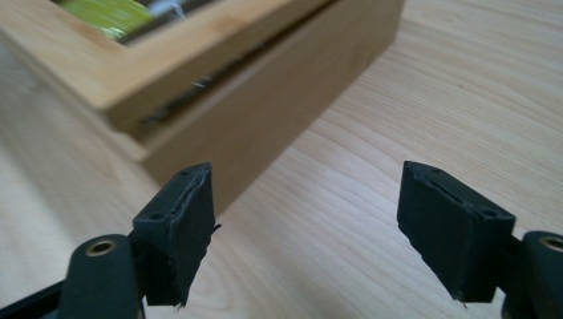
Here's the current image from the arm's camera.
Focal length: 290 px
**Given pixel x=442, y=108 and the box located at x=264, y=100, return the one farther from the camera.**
pixel x=442, y=108

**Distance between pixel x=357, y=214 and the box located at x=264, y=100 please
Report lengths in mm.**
83

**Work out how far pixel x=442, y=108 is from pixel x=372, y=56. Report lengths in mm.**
69

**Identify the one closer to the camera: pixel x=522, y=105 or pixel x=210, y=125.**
pixel x=210, y=125

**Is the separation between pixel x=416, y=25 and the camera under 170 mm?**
no

